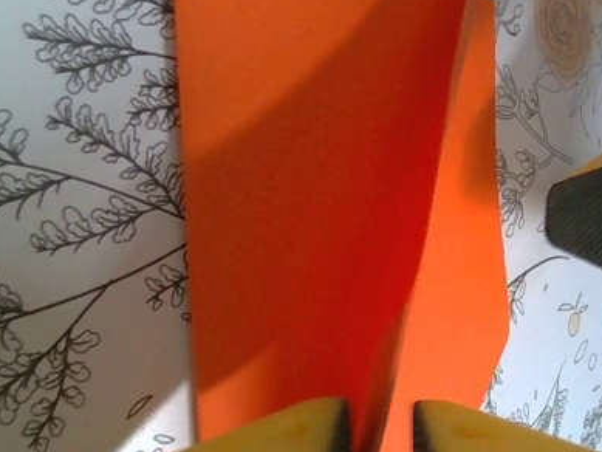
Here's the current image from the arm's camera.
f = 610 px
fingertips to the creased orange paper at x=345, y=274	39 mm
the sheet at x=30, y=358 lateral side relative to the gripper	Left
the sheet at x=30, y=358 up/down from approach axis (gripper frame)	14 mm up
